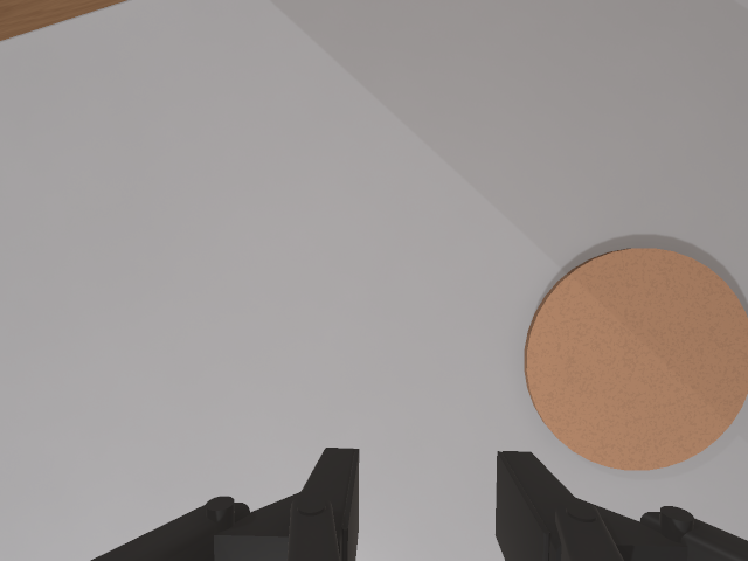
how far to strafe and how far to raise or lower to aim at the surface at 523,371
In inches, please. Number only. Count right and down as positive.
Answer: [2.1, -0.1]
how far to strafe and how far to raise or lower to aim at the coaster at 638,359
In inches, please. Number only. Use signs: + is right and down.
Answer: [4.1, -0.3]
how far to strafe and how far to raise or lower to aim at the surface at 227,195
In inches, please. Number only. Use signs: + is right and down.
Answer: [-3.2, -3.2]
